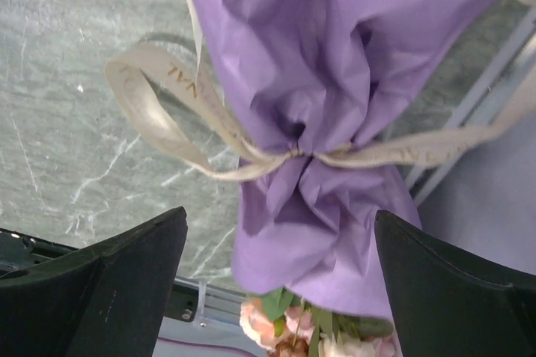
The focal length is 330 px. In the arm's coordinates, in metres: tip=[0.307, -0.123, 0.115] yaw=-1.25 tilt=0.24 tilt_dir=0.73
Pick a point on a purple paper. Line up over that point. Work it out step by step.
Purple paper: pixel (327, 60)
Where the gripper would land: (289, 153)
Gap right in the image ≈ 0.018 m
Gap up in the image ≈ 0.057 m
Image right, in the arm's axes = (cos(yaw), sin(yaw)) = (cos(-1.25), sin(-1.25)) = (0.315, -0.949)
Image up, in the arm's axes = (-sin(yaw), cos(yaw)) = (0.949, 0.315)
Move = gap right × image right + gap up × image up = 0.018 × (0.315, -0.949) + 0.057 × (0.949, 0.315) = (0.060, 0.001) m
New position = tip + move = (0.307, -0.123) + (0.060, 0.001) = (0.367, -0.122) m
Length of the move = √(0.060² + 0.001²) = 0.060 m
Already lined up (within 0.02 m)? 0.060 ≥ 0.02, so no
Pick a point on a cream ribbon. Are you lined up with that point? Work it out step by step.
Cream ribbon: pixel (426, 149)
Where the gripper would land: (289, 153)
Gap right in the image ≈ 0.074 m
Gap up in the image ≈ 0.011 m
Image right, in the arm's axes = (cos(yaw), sin(yaw)) = (cos(-1.25), sin(-1.25)) = (0.315, -0.949)
Image up, in the arm's axes = (-sin(yaw), cos(yaw)) = (0.949, 0.315)
Move = gap right × image right + gap up × image up = 0.074 × (0.315, -0.949) + 0.011 × (0.949, 0.315) = (0.034, -0.067) m
New position = tip + move = (0.307, -0.123) + (0.034, -0.067) = (0.341, -0.190) m
Length of the move = √(0.034² + (-0.067)²) = 0.075 m
Lined up (within 0.02 m)? 0.075 ≥ 0.02, so no
